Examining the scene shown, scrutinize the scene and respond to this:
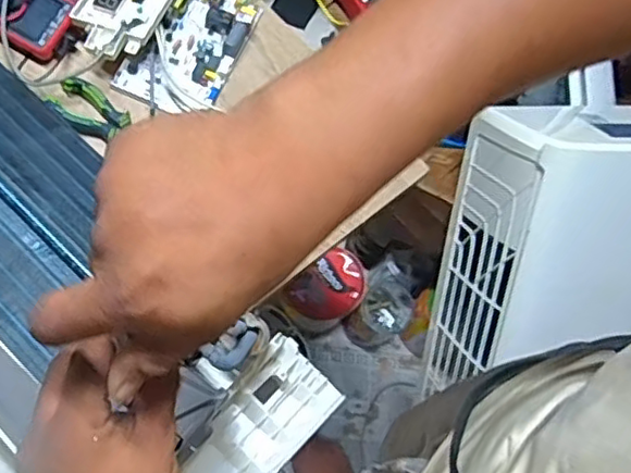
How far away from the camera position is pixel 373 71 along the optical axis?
0.915 feet

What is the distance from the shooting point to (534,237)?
94.6cm

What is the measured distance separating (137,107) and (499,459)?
51.0cm

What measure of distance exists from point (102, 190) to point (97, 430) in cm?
13.1

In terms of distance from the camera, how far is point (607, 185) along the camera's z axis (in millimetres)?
909

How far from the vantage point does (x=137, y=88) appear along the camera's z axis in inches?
28.80

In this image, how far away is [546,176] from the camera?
2.979 feet

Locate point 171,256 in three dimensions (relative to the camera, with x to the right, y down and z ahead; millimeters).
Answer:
(-58, 8, 257)

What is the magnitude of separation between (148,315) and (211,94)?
525 mm

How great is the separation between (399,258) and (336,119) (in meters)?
1.148

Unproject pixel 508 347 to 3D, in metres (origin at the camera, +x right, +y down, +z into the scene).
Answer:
(0.262, 0.159, 1.018)

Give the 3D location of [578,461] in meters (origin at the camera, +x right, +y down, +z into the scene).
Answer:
(0.126, 0.113, 0.363)

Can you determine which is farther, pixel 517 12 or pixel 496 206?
pixel 496 206

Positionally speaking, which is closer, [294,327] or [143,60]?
[143,60]

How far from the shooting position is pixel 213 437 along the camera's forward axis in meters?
0.614

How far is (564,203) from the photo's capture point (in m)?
0.922

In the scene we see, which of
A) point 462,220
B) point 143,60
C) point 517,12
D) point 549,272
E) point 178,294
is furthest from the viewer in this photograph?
point 462,220

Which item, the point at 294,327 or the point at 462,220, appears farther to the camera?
the point at 294,327

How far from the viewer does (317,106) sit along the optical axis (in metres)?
0.274

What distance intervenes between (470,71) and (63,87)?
1.814ft

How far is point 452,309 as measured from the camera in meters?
1.117

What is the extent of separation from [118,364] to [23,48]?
21.60 inches

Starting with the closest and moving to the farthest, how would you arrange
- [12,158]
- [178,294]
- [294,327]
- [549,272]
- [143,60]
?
1. [178,294]
2. [12,158]
3. [143,60]
4. [549,272]
5. [294,327]
